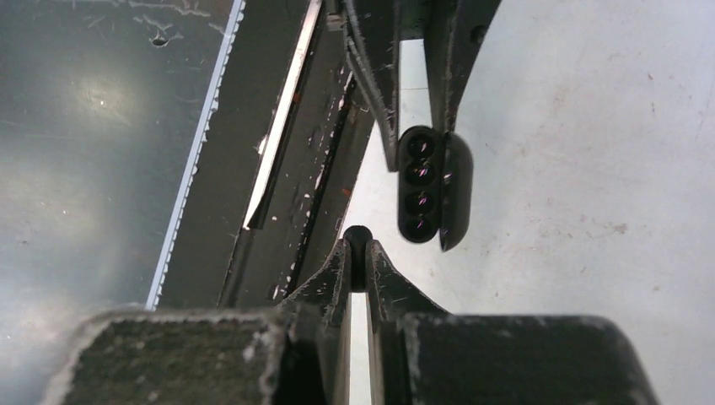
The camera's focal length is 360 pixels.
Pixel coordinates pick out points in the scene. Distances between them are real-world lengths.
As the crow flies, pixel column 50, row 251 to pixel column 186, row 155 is 0.166 m.
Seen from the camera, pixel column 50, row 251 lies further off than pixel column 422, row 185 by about 0.155 m.
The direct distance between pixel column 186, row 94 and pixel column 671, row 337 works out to 0.539 m.
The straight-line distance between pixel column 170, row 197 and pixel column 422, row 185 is 0.268 m.
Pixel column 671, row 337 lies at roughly 0.363 m from the camera.
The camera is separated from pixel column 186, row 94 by 0.349 m.
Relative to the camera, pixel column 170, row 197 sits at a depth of 0.352 m.
